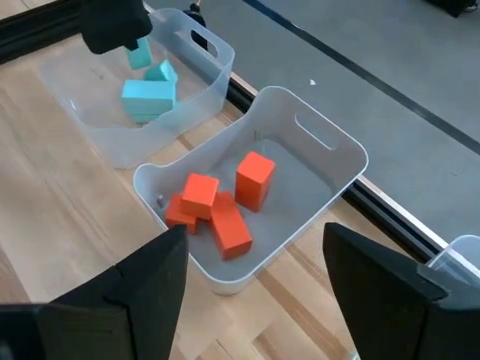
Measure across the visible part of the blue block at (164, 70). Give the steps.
Actual size ≈ 3.5 cm
Edges: (147, 70), (174, 71)
Size in pixels = √((174 − 147)² + (71 − 70)²) = 27 px
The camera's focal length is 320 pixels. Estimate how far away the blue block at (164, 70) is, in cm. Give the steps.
Distance from the camera = focal length × actual size / size in pixels = 320 × 3.5 / 27 = 41.5 cm
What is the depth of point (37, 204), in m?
0.363
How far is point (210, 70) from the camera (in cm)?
45.8
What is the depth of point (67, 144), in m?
0.411
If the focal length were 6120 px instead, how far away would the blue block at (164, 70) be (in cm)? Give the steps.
Distance from the camera = focal length × actual size / size in pixels = 6120 × 3.5 / 27 = 793.3 cm
